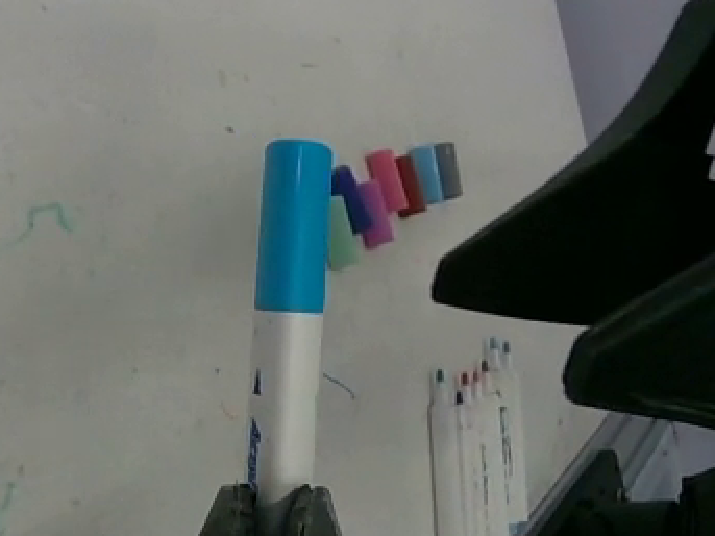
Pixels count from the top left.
the blue cap at (292, 226) span (mm): 29
the blue cap at (292, 226) - width (mm): 12
the barrel at (282, 384) ↔ the blue cap at (292, 226) distance (mm): 27
